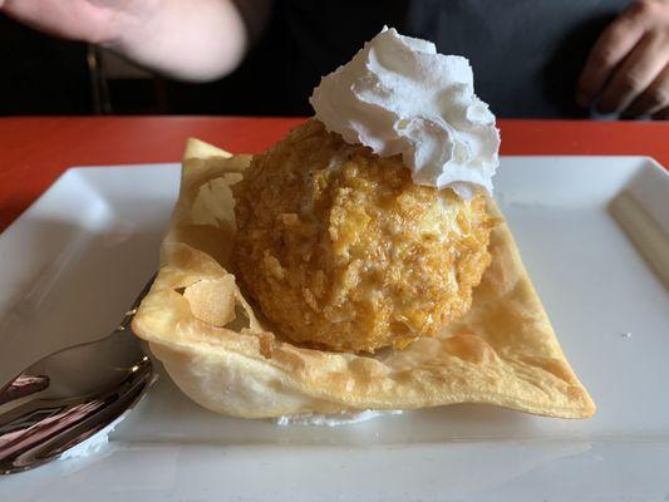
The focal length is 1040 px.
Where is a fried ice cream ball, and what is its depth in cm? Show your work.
Position in the image: (354, 245)
Opposite edges: (236, 202), (472, 288)
Size in pixels = √((472 - 236)² + (288 - 202)²) = 251 px
Real size ≈ 7.9 cm
Depth = focal length · real size / size in pixels = 1040 · 7.9 / 251 = 32.7 cm
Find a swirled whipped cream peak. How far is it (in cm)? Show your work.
Position in the image: (413, 111)
Opposite edges: (338, 68), (496, 163)
Size in pixels = √((496 - 338)² + (163 - 68)²) = 184 px
Real size ≈ 5.9 cm
Depth = focal length · real size / size in pixels = 1040 · 5.9 / 184 = 33.3 cm
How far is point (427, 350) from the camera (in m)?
0.333
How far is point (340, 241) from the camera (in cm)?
31.7
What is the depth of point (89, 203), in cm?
43.5
